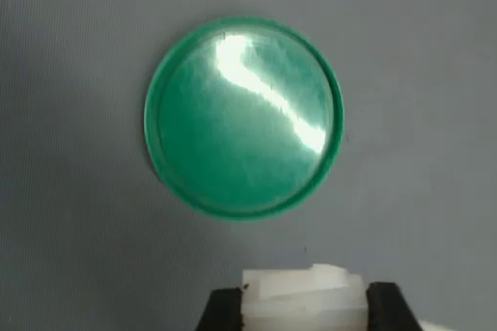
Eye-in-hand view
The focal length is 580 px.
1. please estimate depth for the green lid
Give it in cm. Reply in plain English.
25.6 centimeters, roughly.
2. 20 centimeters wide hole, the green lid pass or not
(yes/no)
yes
